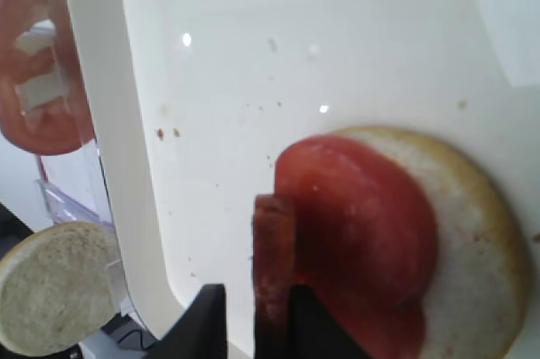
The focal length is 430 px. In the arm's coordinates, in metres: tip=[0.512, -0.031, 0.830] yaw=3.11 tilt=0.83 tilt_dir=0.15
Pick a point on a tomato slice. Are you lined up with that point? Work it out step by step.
Tomato slice: at (362, 267)
Spot straight below the gripper: (319, 248)
Gap right in the picture ≈ 0.015 m
Gap up in the picture ≈ 0.001 m
Picture right, in the arm's axes = (cos(yaw), sin(yaw)) = (cos(3.11), sin(3.11)) = (-1.000, 0.032)
Picture up, in the arm's axes = (-sin(yaw), cos(yaw)) = (-0.032, -1.000)
Move = gap right × picture right + gap up × picture up = 0.015 × (-1.000, 0.032) + 0.001 × (-0.032, -1.000) = (-0.015, -0.001) m
Target = tip + move = (0.512, -0.031) + (-0.015, -0.001) = (0.497, -0.032) m
Distance to move = √((-0.015)² + (-0.001)²) = 0.015 m
Lined up (within 0.02 m)? 0.015 < 0.02, so yes
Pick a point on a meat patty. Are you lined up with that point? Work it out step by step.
Meat patty: at (273, 297)
Spot straight below the gripper: (319, 248)
Gap right in the picture ≈ 0.016 m (measured in the arm's xy plane; from this camera angle, the point appears left of the landing spot)
Gap up in the picture ≈ 0.012 m (measured in the arm's xy plane; from this camera angle, the point appears below the landing spot)
Picture right, in the arm's axes = (cos(yaw), sin(yaw)) = (cos(3.11), sin(3.11)) = (-1.000, 0.032)
Picture up, in the arm's axes = (-sin(yaw), cos(yaw)) = (-0.032, -1.000)
Move = gap right × picture right + gap up × picture up = 0.016 × (-1.000, 0.032) + 0.012 × (-0.032, -1.000) = (-0.016, -0.011) m
Target = tip + move = (0.512, -0.031) + (-0.016, -0.011) = (0.496, -0.042) m
Distance to move = √((-0.016)² + (-0.011)²) = 0.019 m
Lined up (within 0.02 m)? 0.019 < 0.02, so yes
